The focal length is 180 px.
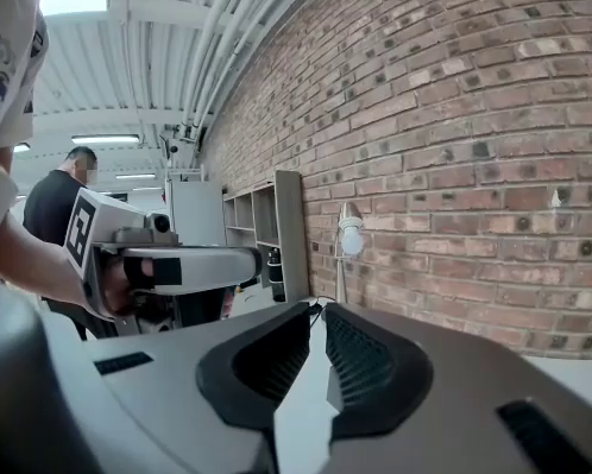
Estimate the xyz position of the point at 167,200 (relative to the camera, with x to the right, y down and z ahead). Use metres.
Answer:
(-1.245, -0.326, 1.541)

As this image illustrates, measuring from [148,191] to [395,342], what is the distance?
545.1cm

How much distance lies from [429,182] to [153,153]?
510.2 centimetres

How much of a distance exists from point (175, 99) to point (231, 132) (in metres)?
1.569

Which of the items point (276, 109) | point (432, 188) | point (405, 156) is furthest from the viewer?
point (276, 109)

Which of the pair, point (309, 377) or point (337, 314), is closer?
point (337, 314)

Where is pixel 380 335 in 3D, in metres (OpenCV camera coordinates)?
(0.036, 0.043, 0.069)

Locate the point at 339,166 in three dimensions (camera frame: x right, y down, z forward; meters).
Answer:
(0.160, -0.261, 0.628)

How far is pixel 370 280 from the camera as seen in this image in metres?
0.604

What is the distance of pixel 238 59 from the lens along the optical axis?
118.0 cm

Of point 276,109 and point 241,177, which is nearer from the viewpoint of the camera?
point 276,109

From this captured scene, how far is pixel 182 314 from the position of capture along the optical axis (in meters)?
0.172

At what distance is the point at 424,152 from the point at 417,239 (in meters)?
0.242

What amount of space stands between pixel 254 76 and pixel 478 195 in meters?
1.616

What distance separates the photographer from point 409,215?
0.454 m

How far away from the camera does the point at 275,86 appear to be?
0.896 meters

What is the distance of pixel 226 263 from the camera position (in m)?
0.126

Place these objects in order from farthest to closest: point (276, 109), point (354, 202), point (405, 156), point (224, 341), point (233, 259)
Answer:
point (276, 109) > point (354, 202) > point (405, 156) > point (233, 259) > point (224, 341)

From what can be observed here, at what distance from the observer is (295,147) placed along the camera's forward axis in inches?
32.39

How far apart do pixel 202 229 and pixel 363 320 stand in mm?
1920

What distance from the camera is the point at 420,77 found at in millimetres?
322

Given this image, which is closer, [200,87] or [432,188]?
[432,188]

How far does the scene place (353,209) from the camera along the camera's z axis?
408 mm
